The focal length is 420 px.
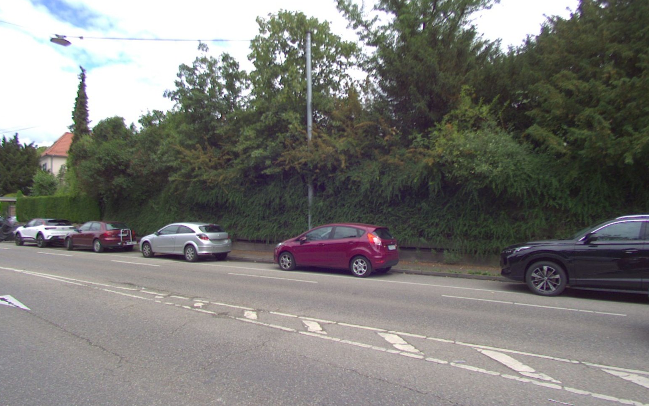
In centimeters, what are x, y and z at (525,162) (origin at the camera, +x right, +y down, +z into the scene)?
(549, -108, 1189)

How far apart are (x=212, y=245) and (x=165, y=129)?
10262mm

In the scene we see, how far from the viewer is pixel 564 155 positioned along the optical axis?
37.6 ft

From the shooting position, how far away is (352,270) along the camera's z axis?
11.5m

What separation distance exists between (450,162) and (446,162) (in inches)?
14.7

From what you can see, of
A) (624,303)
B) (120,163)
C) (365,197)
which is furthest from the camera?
(120,163)

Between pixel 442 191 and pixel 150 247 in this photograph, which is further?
pixel 150 247

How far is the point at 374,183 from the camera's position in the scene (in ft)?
48.6

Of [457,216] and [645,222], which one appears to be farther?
[457,216]

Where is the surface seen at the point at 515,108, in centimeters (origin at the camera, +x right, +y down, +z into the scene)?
(603, -290, 1373)

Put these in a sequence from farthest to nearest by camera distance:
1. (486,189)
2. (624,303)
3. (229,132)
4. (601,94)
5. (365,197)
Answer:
1. (229,132)
2. (365,197)
3. (486,189)
4. (601,94)
5. (624,303)

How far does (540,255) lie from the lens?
9.00 m

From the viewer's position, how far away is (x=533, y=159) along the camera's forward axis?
12.1 meters

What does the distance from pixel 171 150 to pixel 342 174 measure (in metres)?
10.6

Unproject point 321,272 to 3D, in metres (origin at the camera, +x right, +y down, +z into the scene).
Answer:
(-0.09, 1.94, 11.87)

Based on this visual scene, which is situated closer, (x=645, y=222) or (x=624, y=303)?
(x=624, y=303)

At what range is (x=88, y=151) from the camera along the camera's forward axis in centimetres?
2257

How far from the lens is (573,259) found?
871 centimetres

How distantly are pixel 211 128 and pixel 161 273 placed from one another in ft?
29.3

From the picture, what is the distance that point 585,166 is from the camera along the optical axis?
11.5 m

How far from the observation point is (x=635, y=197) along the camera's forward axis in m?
11.7

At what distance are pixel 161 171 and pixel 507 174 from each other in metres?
16.3

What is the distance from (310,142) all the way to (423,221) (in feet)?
16.1
